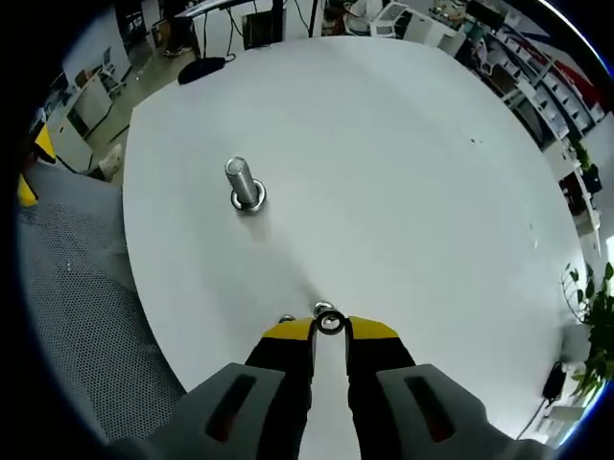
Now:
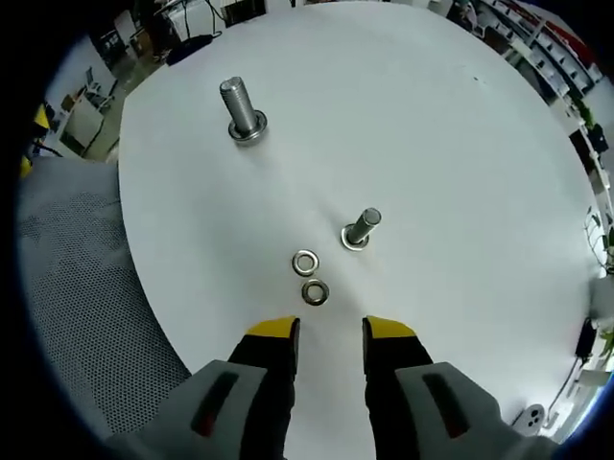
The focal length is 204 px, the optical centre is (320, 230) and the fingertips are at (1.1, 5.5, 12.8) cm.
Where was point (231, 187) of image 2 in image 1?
[231, 253]
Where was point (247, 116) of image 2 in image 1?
[249, 192]
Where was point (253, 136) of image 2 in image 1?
[254, 209]
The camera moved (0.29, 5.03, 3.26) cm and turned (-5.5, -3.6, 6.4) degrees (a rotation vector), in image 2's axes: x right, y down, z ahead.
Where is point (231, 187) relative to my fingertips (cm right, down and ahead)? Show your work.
In image 1: (231, 253)
Lens distortion: too large to triangulate
Depth ~ 16.0 cm
Right of the camera ~ -7.6 cm
Down from the camera ~ -3.7 cm
Offset = (right, down, depth) - fingertips = (-7.6, -3.7, 16.0) - (1.1, 5.5, 12.8) = (-8.7, -9.2, 3.2) cm
Between the fingers? no
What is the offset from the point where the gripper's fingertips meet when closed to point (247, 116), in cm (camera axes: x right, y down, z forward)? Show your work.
In image 1: (249, 192)
Lens distortion: too large to triangulate
Depth ~ 14.0 cm
Right of the camera ~ -6.0 cm
Down from the camera ~ -9.3 cm
Offset = (right, down, depth) - fingertips = (-6.0, -9.3, 14.0) - (1.1, 5.5, 12.8) = (-7.1, -14.8, 1.2) cm
Between the fingers? no
